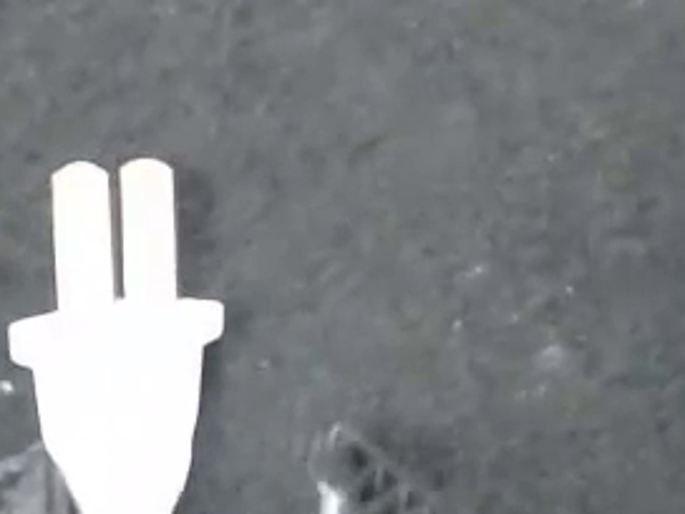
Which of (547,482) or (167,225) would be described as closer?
(167,225)

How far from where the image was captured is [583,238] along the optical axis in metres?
0.14

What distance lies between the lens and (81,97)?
5.00 inches

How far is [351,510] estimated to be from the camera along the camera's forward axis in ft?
0.38

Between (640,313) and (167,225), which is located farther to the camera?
(640,313)

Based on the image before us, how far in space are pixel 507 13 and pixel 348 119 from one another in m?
0.02

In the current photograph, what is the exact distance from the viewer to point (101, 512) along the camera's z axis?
117mm

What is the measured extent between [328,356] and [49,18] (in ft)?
0.16

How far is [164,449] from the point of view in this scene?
4.68 inches

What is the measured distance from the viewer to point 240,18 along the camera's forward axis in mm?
131

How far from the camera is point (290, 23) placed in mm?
133

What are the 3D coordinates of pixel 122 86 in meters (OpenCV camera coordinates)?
(-0.025, -0.019, 0.128)

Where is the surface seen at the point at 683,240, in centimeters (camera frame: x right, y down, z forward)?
(4.0, -0.2, 14.6)

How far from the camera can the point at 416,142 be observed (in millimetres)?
137

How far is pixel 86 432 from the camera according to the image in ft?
0.37

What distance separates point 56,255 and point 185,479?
0.03 meters

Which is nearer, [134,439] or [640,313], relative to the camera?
[134,439]

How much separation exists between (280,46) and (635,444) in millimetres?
65

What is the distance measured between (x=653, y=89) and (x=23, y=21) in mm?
74

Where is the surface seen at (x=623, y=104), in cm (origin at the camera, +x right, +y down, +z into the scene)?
(3.3, -1.8, 14.4)
